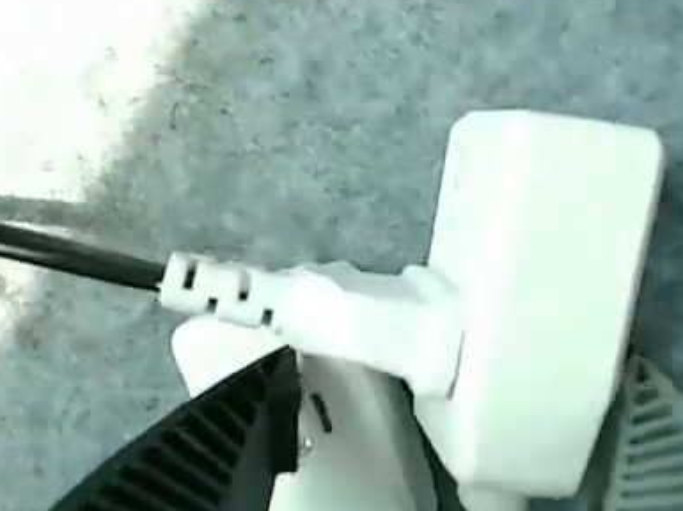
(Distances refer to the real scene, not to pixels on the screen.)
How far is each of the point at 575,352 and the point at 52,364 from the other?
100mm

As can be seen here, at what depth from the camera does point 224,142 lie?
136 millimetres

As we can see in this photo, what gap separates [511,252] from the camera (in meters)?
0.103

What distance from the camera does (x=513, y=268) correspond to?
4.07 inches

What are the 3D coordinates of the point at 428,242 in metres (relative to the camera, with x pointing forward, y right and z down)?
(0.131, 0.014, -0.002)

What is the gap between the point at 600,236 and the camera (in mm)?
102

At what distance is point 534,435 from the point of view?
106mm

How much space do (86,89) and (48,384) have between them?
0.058m

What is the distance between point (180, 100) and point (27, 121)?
1.19 inches

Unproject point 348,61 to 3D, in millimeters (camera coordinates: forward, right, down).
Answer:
(128, 1, -31)

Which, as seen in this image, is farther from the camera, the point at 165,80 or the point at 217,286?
the point at 165,80

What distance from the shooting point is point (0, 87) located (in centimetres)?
14.4

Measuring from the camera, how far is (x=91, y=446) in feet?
0.513

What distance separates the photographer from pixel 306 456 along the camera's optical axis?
0.124 meters

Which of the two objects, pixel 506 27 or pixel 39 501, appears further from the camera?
pixel 39 501

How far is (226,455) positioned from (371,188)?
0.050 metres
